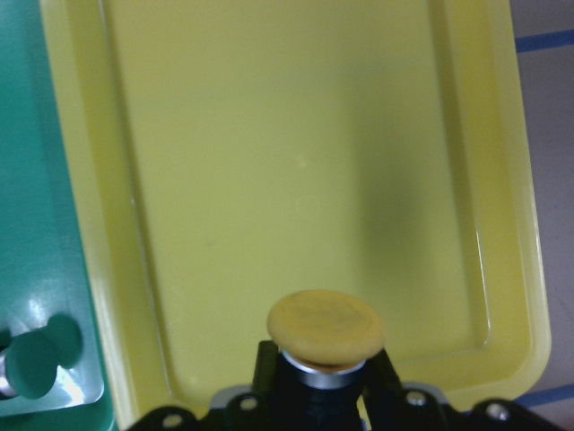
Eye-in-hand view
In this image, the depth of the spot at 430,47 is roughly 27 centimetres.
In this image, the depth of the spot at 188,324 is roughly 27 centimetres.
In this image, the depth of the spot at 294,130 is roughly 27 centimetres.
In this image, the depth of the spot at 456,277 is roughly 28 centimetres.
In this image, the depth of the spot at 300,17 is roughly 26 centimetres.
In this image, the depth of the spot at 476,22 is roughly 25 centimetres.
